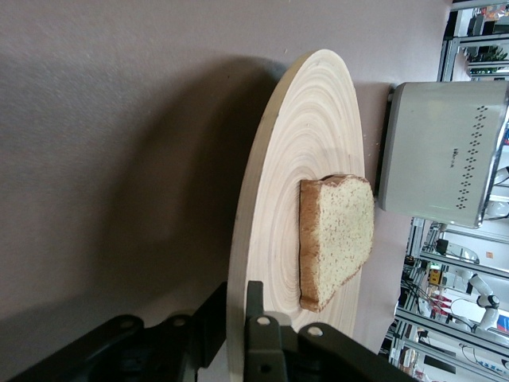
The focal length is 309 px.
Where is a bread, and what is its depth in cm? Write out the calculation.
Pixel: (337, 238)
Endpoints: (336, 175), (336, 291)
Span in the image = 291 − 175 = 116 px
Actual span ≈ 10.5 cm
Depth = focal length × actual span ÷ span in the image = 309 × 10.5 ÷ 116 = 28.0 cm
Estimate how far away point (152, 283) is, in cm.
16.7
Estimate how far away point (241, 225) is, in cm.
13.2
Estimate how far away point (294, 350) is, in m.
0.11
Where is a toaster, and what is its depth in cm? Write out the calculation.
Pixel: (441, 151)
Endpoints: (431, 220), (454, 82)
Span in the image = √((454 − 431)² + (220 − 82)²) = 140 px
Actual span ≈ 23.8 cm
Depth = focal length × actual span ÷ span in the image = 309 × 23.8 ÷ 140 = 52.5 cm
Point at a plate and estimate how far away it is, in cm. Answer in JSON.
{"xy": [274, 231], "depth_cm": 20.9}
